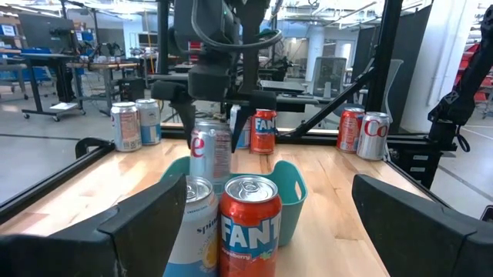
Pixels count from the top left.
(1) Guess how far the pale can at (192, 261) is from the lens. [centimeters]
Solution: 23.6 centimeters.
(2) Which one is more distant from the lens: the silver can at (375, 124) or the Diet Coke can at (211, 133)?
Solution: The silver can.
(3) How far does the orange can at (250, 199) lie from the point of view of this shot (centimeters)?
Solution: 22.8 centimeters.
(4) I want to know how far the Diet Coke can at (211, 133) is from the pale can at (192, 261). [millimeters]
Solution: 149 millimeters.
